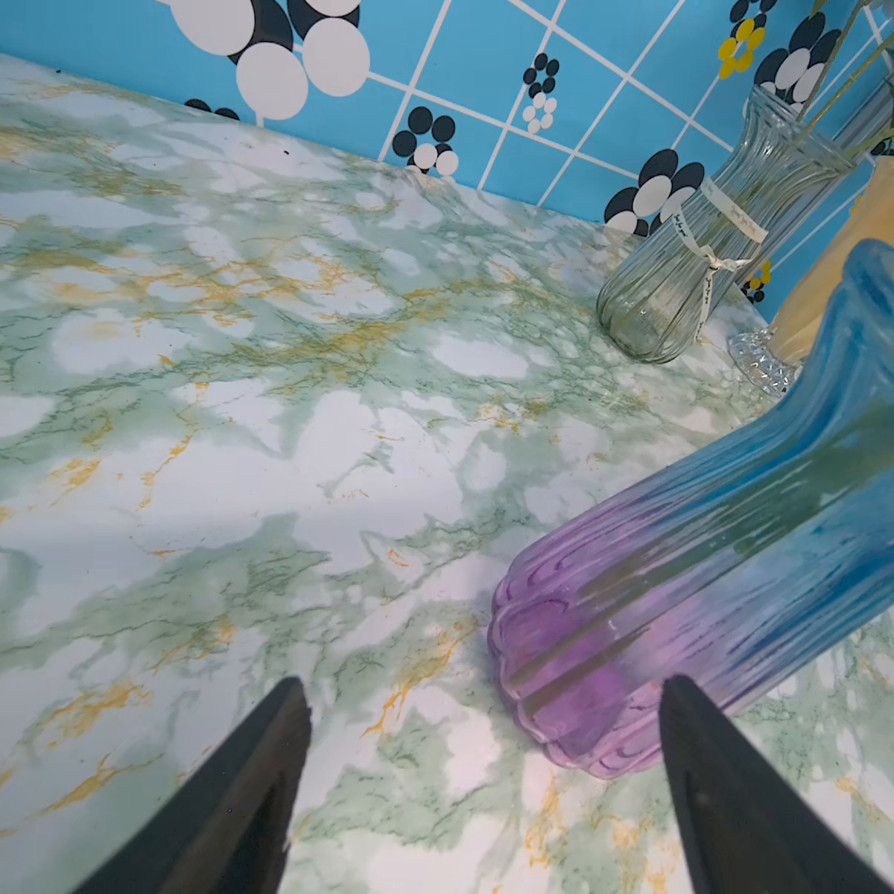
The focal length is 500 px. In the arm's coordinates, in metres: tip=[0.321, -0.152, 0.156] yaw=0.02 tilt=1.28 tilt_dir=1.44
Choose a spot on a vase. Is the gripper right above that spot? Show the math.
Vase: pixel (672, 281)
Where the gripper would land: (308, 819)
Error right in the image ~ 0.221 m
Error up in the image ~ 0.367 m
Image right, in the arm's axes = (cos(yaw), sin(yaw)) = (cos(0.02), sin(0.02)) = (1.000, 0.020)
Image up, in the arm's axes = (-sin(yaw), cos(yaw)) = (-0.020, 1.000)
Move = error right * image right + error up * image up = 0.221 * (1.000, 0.020) + 0.367 * (-0.020, 1.000) = (0.214, 0.371) m
New position = tip + move = (0.321, -0.152) + (0.214, 0.371) = (0.535, 0.219) m
Distance to move = sqrt(0.214**2 + 0.371**2) = 0.428 m
Lined up (within 0.02 m)? 0.428 >= 0.02, so no
